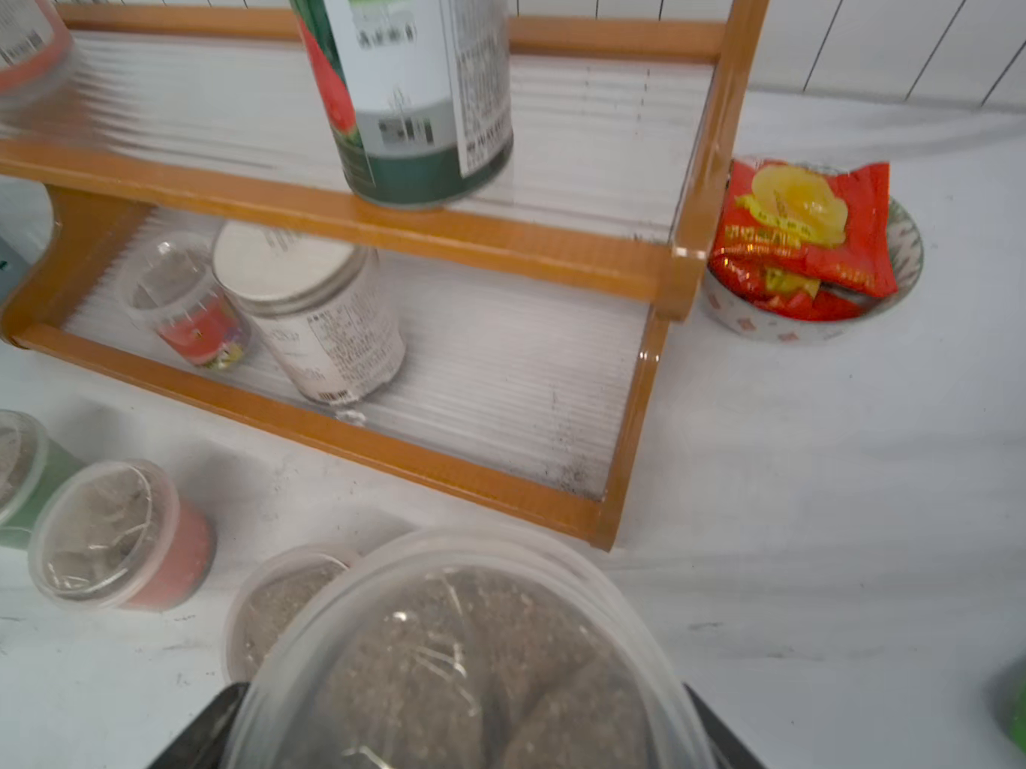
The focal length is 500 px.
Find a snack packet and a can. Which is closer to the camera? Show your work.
Snack packet: pixel (803, 221), depth ≈ 29.8 cm
Can: pixel (403, 37), depth ≈ 15.4 cm
Comparison: 15.4 < 29.8
Closer: can
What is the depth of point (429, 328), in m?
0.381
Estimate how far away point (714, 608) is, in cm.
26.9
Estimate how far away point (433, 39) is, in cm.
15.6
